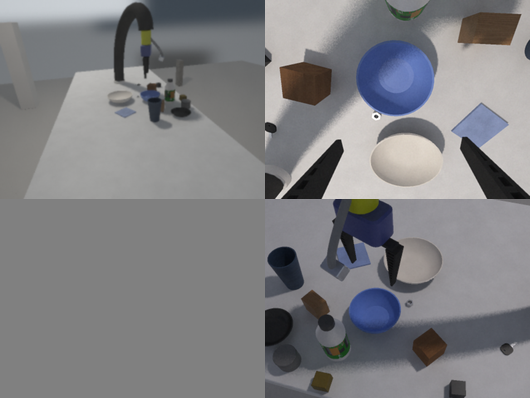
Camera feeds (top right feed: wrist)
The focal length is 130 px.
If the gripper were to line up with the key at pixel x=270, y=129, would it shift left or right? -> Left
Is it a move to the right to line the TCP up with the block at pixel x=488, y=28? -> Yes
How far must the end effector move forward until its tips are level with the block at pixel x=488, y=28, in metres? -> 0.100 metres
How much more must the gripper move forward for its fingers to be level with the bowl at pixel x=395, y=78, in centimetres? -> 15.3 centimetres
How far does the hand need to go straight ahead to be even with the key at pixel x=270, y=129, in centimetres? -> 16.4 centimetres
